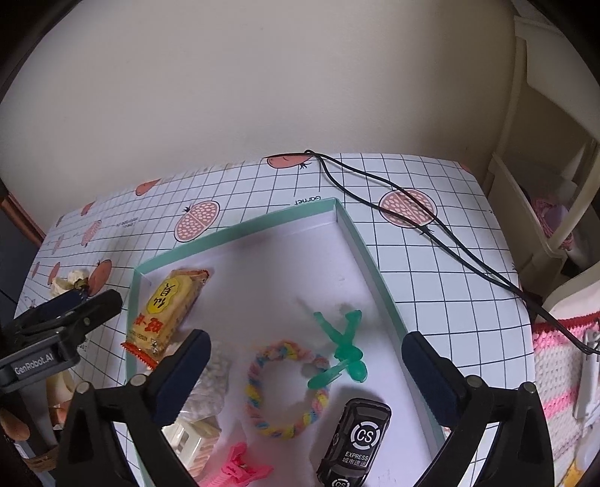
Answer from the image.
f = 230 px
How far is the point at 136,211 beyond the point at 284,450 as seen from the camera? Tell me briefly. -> By about 20.0 cm.
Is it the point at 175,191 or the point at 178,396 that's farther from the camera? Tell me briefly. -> The point at 175,191 is the farther one.
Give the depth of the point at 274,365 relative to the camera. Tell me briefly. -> It's 16.3 cm away.
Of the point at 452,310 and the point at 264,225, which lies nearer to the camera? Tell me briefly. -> The closer one is the point at 452,310.
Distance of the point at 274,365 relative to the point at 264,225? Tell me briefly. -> Somewhere around 12.8 cm.
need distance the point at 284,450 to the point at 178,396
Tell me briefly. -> It comes to 11.0 cm.
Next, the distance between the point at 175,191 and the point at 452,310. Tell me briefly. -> approx 40.5 cm
